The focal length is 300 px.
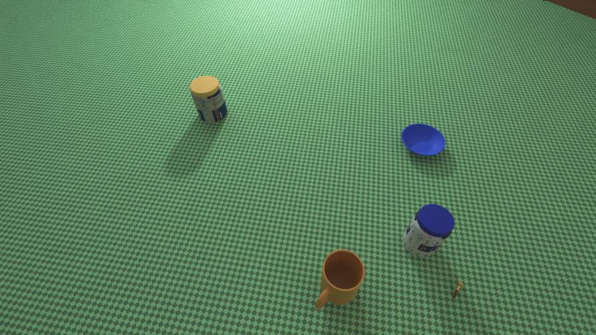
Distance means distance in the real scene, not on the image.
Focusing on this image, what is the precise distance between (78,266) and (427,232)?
732mm

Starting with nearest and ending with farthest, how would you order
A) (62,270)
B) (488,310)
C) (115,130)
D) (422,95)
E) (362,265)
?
(362,265) < (488,310) < (62,270) < (115,130) < (422,95)

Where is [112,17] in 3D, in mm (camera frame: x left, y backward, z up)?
(803, -1310, 647)

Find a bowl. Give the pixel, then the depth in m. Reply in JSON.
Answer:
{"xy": [423, 139], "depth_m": 0.852}

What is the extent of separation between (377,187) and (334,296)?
0.308 meters

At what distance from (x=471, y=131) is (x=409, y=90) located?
0.232 metres

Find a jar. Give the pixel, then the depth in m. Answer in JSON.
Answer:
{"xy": [428, 230], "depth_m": 0.570}

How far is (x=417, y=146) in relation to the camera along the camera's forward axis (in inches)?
33.00

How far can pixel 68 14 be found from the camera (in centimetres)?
133.5

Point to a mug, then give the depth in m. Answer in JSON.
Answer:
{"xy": [340, 276], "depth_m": 0.632}

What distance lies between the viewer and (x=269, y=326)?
582 millimetres

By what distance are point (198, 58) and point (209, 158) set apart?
19.28 inches

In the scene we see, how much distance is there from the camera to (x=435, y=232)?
566 mm

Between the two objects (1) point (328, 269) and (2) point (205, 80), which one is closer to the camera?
(1) point (328, 269)

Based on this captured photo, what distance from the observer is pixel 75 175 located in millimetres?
805

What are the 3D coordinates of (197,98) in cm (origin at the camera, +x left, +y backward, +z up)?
(27.9, -84.1, 19.2)

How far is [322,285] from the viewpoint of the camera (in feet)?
1.927

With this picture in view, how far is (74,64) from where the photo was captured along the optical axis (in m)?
1.107

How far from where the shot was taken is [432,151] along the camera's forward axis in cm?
82.3

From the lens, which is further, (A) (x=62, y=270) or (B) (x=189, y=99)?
(B) (x=189, y=99)
